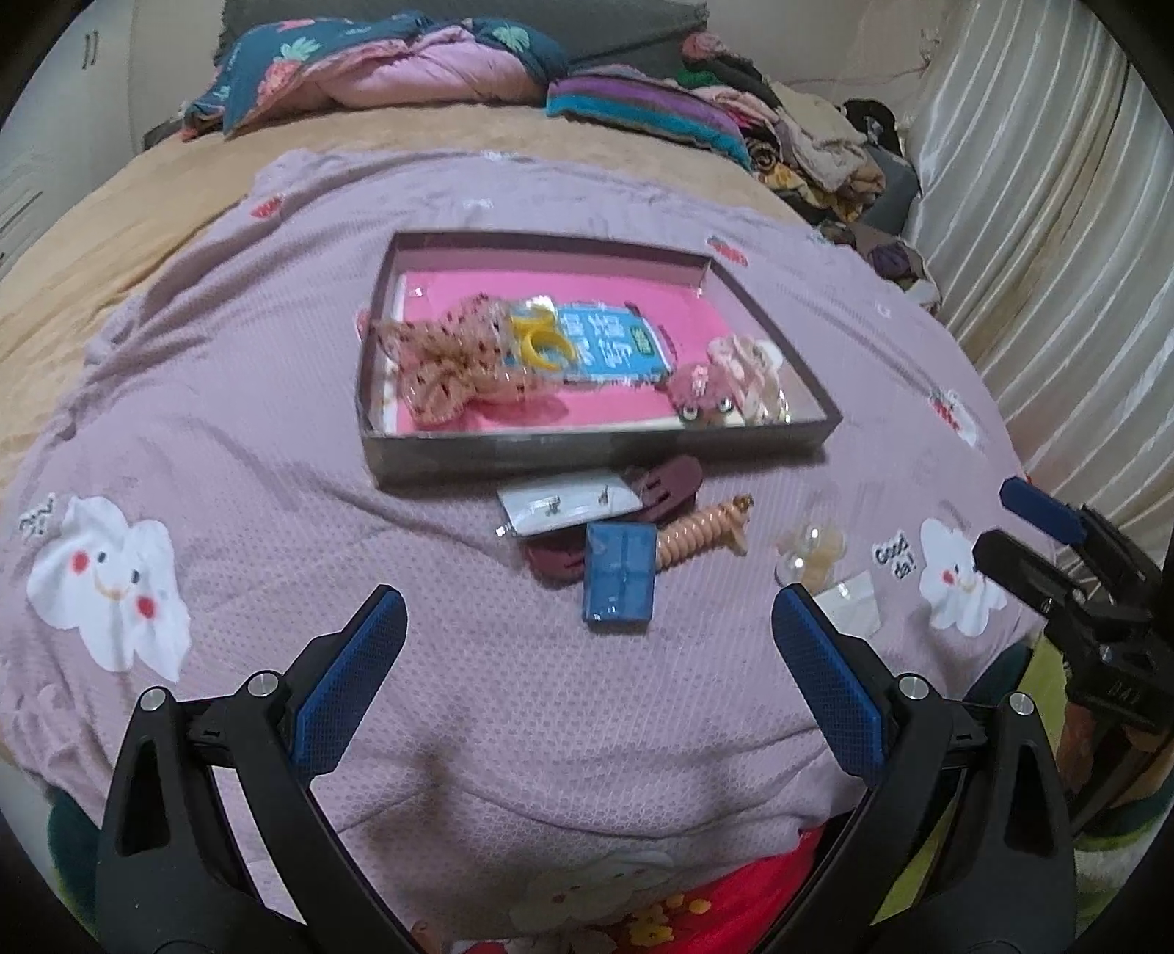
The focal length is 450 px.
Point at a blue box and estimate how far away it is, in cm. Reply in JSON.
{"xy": [621, 551], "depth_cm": 19.4}
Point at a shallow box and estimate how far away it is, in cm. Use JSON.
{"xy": [687, 296], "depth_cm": 40.7}
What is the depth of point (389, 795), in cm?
13.1
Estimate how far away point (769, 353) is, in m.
0.305
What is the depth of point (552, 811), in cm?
14.2
